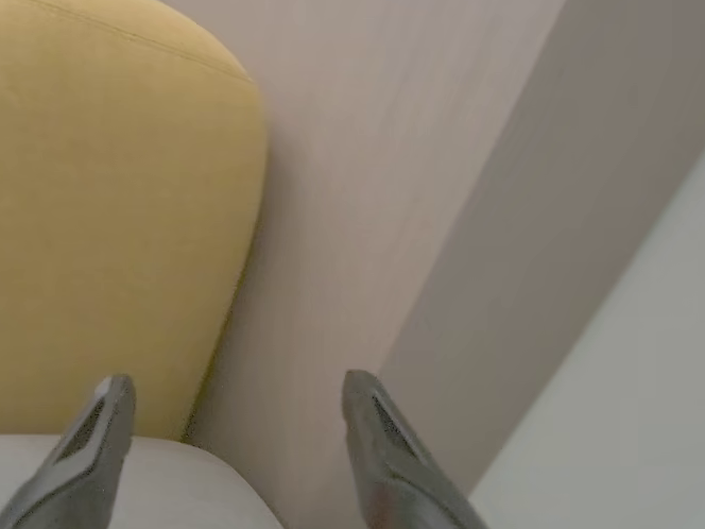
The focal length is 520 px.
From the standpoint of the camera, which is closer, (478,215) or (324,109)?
(478,215)

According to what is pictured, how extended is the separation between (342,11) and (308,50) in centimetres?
4.3

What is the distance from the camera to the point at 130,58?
36.1 cm

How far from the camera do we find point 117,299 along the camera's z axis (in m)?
0.404

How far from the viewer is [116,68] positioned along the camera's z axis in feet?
1.163

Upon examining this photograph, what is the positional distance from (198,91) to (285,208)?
121mm

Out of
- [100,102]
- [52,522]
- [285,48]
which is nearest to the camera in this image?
[52,522]

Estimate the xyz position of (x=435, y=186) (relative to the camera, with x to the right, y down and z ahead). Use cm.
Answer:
(4.9, -4.7, 35.7)

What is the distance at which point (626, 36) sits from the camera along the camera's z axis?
350 mm

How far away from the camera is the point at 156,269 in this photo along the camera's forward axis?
416 millimetres

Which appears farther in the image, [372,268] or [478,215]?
[372,268]

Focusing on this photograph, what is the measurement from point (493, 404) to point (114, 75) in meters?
0.390

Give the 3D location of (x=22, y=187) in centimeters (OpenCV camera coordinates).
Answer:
(-22.6, -5.7, 33.6)

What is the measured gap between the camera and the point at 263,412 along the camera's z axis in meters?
0.463

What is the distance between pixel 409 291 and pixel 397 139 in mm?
104

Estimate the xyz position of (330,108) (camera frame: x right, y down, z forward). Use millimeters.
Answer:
(-19, -121, 441)

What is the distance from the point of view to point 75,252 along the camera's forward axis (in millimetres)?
371

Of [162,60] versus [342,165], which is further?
[342,165]

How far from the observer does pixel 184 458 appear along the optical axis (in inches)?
15.89

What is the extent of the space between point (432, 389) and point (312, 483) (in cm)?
12.1

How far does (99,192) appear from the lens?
14.44 inches

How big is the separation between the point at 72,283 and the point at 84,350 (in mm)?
63

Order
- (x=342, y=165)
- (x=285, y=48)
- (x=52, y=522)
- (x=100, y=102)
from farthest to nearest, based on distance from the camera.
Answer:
1. (x=285, y=48)
2. (x=342, y=165)
3. (x=100, y=102)
4. (x=52, y=522)
